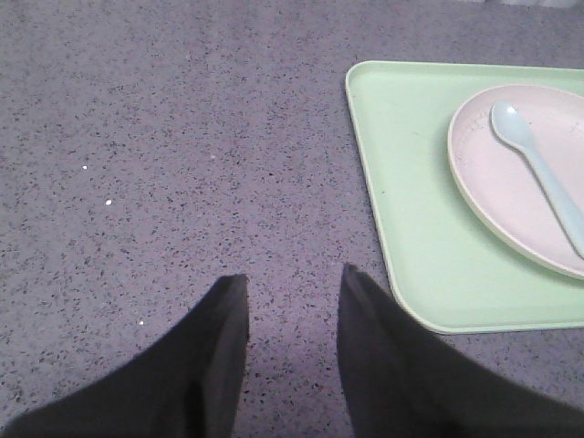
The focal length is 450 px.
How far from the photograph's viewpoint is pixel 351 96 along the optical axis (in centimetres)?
40.0

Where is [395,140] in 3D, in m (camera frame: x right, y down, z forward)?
(0.090, -0.051, 0.391)

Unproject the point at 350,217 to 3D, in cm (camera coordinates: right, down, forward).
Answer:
(4.4, 1.4, 34.0)

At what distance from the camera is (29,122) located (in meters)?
0.36

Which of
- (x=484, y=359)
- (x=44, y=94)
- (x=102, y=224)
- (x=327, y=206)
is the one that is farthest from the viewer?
(x=44, y=94)

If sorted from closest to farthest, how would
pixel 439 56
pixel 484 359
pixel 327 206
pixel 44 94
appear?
pixel 484 359, pixel 327 206, pixel 44 94, pixel 439 56

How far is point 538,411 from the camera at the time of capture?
2.37 inches

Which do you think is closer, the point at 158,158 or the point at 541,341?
the point at 541,341

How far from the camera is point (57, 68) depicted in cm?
39.6

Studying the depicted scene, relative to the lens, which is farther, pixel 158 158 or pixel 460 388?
pixel 158 158

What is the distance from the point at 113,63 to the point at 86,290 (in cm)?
22.1

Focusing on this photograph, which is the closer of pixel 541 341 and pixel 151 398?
pixel 151 398

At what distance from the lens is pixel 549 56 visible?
1.639ft

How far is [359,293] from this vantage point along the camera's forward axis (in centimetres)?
10.3

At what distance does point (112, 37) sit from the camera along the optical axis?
0.43 metres

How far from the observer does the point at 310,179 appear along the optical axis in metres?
0.36

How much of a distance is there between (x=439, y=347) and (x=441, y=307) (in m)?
0.24

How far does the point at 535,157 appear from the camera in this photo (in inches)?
15.06

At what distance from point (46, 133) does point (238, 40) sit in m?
0.20

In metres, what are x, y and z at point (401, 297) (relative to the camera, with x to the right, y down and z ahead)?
(0.070, 0.064, 0.292)

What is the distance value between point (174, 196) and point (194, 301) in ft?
0.28

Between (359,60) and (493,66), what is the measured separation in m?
0.13

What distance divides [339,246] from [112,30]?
0.31 meters
